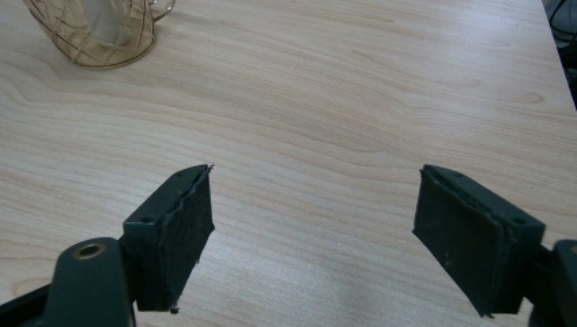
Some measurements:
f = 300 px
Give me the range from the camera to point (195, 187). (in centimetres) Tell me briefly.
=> Close to 8.2 cm.
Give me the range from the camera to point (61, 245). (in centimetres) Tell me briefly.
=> Close to 14.0 cm.
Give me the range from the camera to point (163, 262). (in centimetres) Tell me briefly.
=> Close to 6.5 cm.
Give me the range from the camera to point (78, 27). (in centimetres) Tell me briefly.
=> Close to 19.1 cm.
